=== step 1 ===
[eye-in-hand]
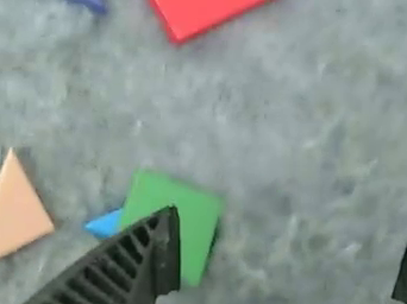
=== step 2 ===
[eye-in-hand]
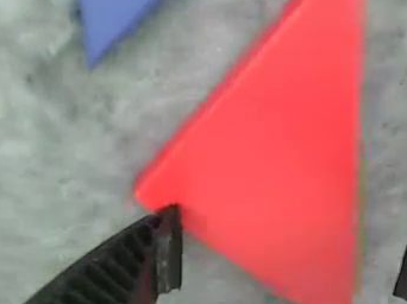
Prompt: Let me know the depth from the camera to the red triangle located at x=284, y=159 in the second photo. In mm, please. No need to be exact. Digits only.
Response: 115

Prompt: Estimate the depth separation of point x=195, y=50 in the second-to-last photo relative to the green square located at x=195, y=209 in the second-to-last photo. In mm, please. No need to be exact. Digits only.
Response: 33

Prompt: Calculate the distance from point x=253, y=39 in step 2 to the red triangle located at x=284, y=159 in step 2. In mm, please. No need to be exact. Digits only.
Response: 27

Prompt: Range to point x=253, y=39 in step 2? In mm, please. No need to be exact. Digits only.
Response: 108

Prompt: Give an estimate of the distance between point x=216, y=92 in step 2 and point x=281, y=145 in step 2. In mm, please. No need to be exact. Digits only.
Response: 18

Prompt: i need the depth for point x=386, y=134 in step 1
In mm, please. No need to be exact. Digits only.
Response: 251

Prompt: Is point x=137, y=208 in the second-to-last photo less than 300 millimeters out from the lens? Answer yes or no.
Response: Yes.

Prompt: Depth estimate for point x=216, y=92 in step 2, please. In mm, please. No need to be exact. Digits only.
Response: 111

